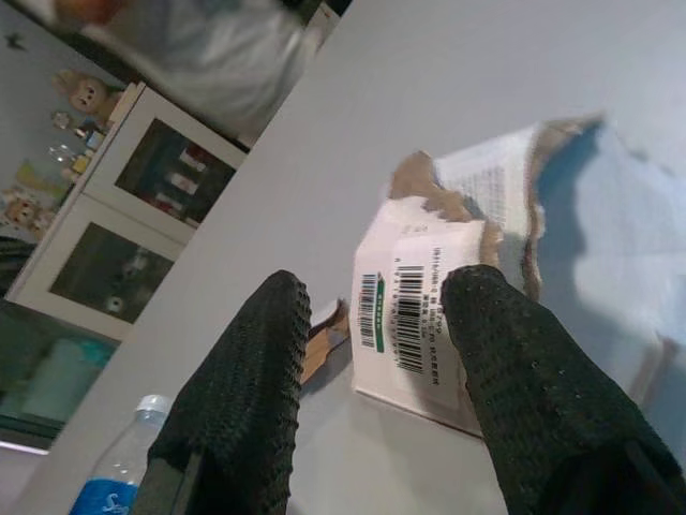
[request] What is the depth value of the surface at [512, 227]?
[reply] 6.0 in
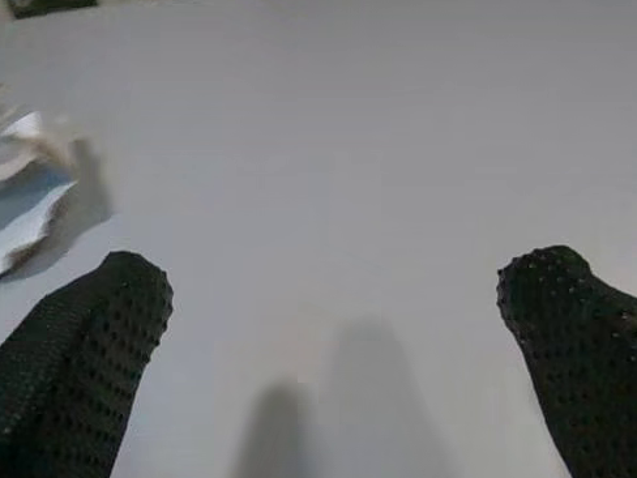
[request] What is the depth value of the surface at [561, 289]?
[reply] 3.4 in
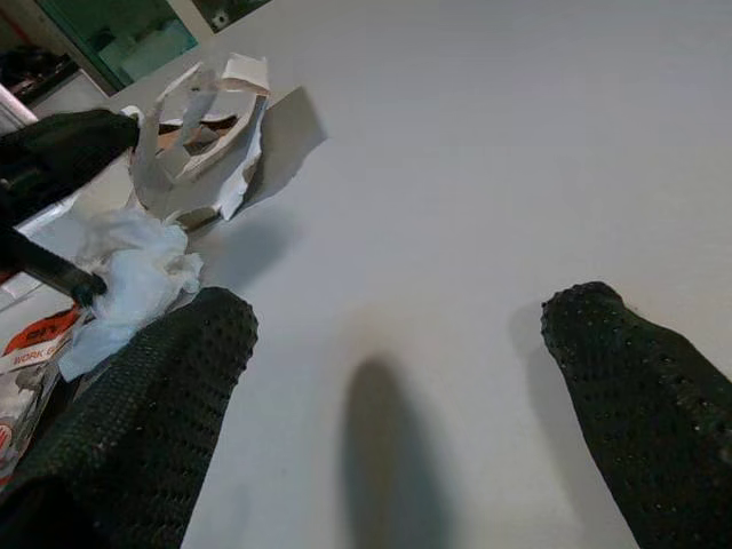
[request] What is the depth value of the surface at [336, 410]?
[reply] 5.1 in
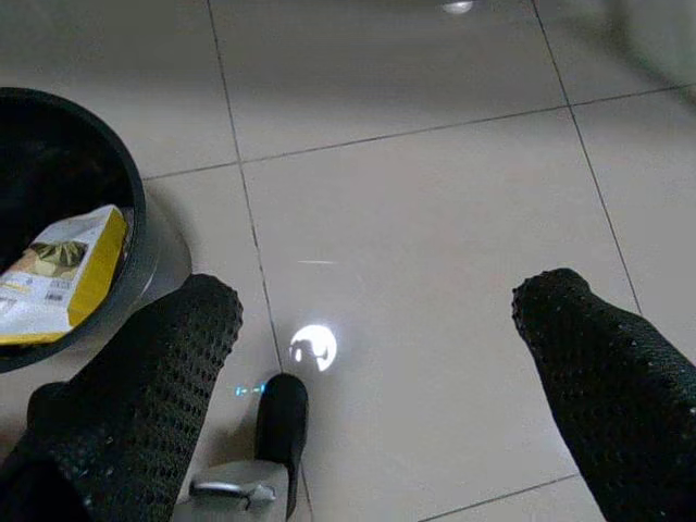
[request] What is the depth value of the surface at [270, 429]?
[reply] 21.9 in
